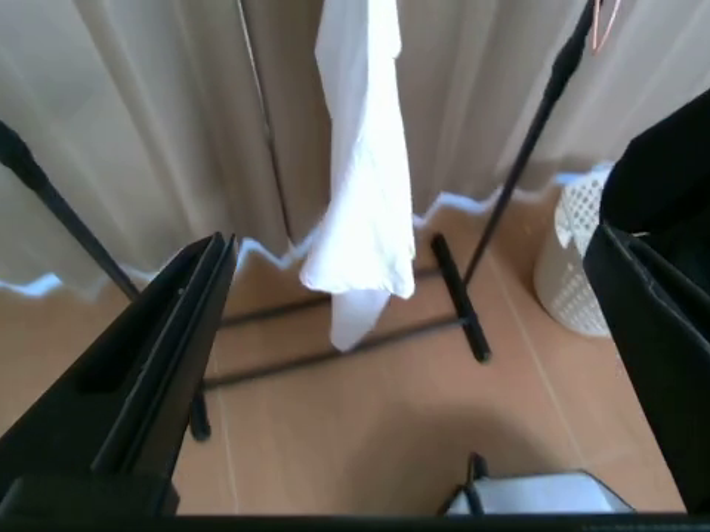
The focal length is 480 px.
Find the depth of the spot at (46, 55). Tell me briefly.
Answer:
Close to 75.0 centimetres.
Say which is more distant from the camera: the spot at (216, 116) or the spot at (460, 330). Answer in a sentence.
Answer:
The spot at (460, 330) lies farther out.
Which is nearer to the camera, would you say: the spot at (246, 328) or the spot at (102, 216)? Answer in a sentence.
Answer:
The nearer one is the spot at (102, 216).
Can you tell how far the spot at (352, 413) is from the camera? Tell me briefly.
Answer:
Looks like 120.1 centimetres.
